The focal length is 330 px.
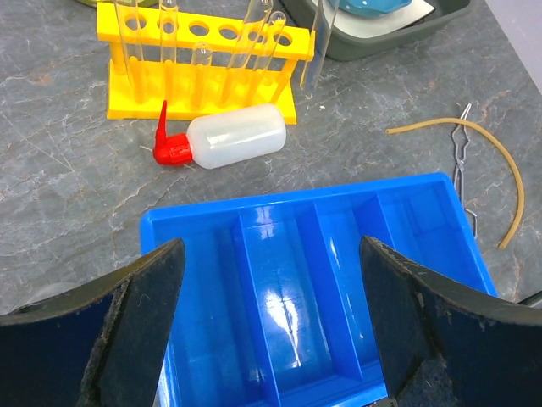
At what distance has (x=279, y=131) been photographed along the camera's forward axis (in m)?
0.387

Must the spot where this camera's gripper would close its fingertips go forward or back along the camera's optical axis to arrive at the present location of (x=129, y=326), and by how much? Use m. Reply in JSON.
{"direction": "back", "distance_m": 0.057}

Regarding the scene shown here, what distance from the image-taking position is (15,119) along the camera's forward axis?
0.356 metres

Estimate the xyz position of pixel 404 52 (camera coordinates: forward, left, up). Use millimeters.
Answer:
(576, -225, 265)

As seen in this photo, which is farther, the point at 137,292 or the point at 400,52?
the point at 400,52

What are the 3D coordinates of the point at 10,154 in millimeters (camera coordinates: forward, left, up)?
(343, 278, 52)

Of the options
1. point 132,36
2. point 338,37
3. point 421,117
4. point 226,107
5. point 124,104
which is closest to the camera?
point 132,36

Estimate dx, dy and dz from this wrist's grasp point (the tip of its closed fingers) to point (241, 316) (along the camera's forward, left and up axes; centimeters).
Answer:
(20.3, 3.5, -10.0)

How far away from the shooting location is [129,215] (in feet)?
1.172

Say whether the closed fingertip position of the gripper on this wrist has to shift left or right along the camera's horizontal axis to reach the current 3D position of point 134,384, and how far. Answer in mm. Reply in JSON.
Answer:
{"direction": "left", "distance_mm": 39}

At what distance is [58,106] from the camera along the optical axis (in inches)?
14.70

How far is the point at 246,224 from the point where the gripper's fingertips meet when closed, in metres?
0.218

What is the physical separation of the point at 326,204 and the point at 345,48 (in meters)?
0.257

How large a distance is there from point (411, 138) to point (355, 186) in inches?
8.80

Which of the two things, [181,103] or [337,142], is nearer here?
[181,103]

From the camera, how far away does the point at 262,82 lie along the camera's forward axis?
44.6 centimetres

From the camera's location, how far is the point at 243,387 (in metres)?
0.330

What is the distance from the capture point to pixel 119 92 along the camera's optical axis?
1.261 ft

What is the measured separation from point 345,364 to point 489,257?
296 millimetres

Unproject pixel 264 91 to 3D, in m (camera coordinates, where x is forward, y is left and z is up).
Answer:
(0.443, 0.015, 0.150)

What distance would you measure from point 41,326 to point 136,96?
36.7 cm

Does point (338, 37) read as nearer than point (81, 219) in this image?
No

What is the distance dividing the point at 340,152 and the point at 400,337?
385 millimetres

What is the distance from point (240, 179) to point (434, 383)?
347 millimetres

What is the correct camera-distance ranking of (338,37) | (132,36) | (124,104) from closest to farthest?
1. (132,36)
2. (124,104)
3. (338,37)

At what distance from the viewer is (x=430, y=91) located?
0.562 m

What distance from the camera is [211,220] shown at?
31.9 cm
